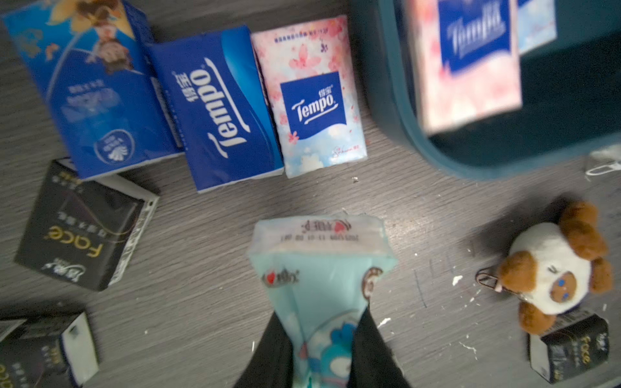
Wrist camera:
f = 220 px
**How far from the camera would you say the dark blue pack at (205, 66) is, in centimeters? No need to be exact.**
11

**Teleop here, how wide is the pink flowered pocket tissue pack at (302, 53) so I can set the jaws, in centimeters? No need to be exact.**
5

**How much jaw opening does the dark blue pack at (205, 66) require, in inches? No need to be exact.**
2

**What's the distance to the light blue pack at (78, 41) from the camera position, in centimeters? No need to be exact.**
10

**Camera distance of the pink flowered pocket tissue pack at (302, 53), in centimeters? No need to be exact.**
11

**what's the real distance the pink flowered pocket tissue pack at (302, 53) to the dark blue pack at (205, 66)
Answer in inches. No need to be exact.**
2

